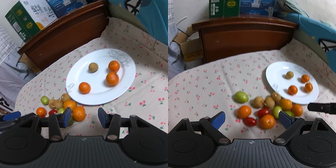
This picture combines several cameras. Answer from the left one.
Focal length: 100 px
Along the camera's viewing axis, the point at (39,28) is 33.8cm out.
Along the camera's viewing axis, the grey line drawing at pixel (121,58) is 26.1cm out.
Along the camera's viewing axis, the point at (32,80) is 45.3cm out.
Along the camera's viewing axis, the point at (39,111) is 25.6cm out.
Along the camera's viewing axis, the point at (73,10) is 47.6cm out.
Along the camera's viewing axis, the point at (126,109) is 18.0cm out.
The point at (3,84) appears at a camera distance of 54.1cm.
The distance from the point at (73,10) to the grey line drawing at pixel (121,58) is 48.3cm.
